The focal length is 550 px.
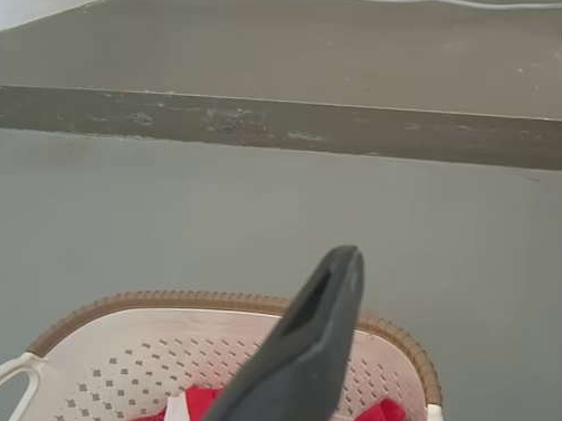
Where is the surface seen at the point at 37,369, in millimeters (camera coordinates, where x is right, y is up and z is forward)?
(-163, -110, 438)

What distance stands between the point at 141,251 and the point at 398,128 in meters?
0.313

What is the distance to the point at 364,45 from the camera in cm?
72.1

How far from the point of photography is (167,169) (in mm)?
751

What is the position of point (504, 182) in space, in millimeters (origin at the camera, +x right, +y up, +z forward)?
(247, 33, 583)

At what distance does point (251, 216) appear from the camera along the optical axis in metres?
0.655

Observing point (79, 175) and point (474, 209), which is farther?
point (79, 175)

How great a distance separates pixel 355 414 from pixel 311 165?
0.337m

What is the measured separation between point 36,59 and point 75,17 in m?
0.116

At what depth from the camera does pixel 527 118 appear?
54.7 cm

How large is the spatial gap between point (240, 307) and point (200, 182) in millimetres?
332

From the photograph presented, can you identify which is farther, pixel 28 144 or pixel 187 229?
pixel 28 144

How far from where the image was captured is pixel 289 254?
60.2cm

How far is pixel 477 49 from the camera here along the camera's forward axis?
0.655m

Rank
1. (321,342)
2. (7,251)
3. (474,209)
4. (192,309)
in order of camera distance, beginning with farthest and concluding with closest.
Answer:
(7,251) > (474,209) > (192,309) > (321,342)

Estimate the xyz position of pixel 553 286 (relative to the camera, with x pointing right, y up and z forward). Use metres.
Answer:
(0.253, -0.073, 0.476)

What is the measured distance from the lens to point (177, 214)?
69.1 centimetres

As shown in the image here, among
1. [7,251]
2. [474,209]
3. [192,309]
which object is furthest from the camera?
[7,251]

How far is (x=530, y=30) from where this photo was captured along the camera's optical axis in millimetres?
657

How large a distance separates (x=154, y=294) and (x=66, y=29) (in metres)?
0.632

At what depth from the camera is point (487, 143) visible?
0.591m

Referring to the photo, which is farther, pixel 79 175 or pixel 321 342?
pixel 79 175

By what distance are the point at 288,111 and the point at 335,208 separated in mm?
135
